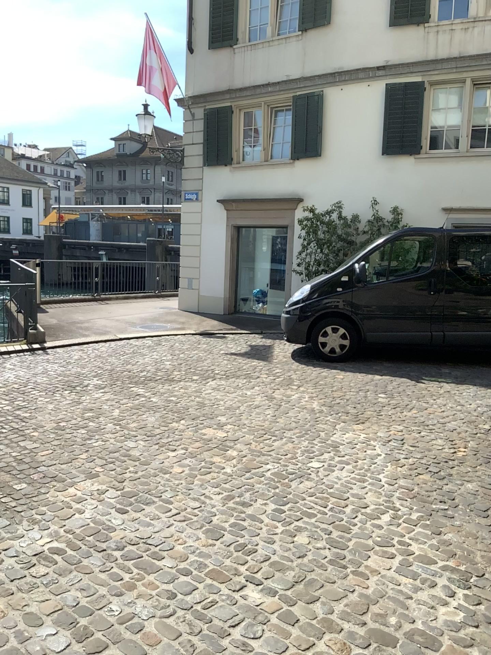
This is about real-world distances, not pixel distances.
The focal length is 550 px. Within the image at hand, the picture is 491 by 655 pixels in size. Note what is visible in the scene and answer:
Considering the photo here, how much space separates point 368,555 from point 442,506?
32.2 inches

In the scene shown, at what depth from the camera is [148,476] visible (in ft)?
11.9

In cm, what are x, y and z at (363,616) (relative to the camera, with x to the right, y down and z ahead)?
(48, 120, 226)

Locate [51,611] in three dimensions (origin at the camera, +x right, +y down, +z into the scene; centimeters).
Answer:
(-81, 118, 226)

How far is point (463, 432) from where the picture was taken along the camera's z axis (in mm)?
4684

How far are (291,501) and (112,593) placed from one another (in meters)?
1.26

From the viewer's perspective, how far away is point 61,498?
10.7ft

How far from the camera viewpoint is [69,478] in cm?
355

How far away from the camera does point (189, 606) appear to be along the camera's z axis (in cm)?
230

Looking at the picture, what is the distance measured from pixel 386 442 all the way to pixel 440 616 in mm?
2149

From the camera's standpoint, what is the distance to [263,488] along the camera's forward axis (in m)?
3.47

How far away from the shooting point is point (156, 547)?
275 centimetres

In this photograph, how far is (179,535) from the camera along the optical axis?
289cm

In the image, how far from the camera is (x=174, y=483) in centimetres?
353

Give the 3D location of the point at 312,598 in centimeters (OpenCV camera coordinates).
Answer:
(28, 118, 237)
